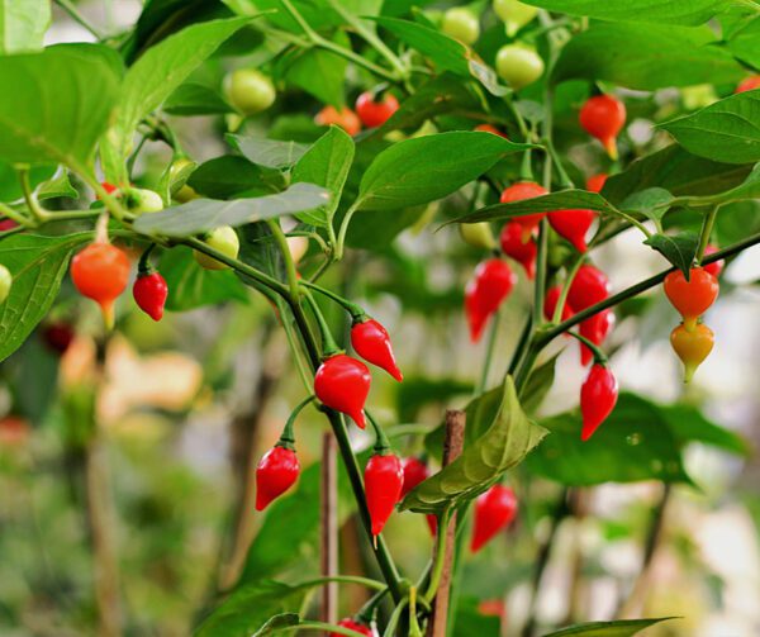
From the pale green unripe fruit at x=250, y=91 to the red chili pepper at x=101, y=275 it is 6.7 inches.
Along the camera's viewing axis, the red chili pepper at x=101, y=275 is 14.6 inches out.
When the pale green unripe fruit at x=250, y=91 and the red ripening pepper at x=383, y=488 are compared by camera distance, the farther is the pale green unripe fruit.
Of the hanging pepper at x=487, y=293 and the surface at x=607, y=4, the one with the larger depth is the hanging pepper at x=487, y=293.
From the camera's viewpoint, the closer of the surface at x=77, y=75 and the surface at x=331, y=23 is the surface at x=77, y=75.
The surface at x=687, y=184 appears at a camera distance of 19.2 inches.
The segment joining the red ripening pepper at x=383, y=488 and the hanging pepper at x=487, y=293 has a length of 5.1 inches.
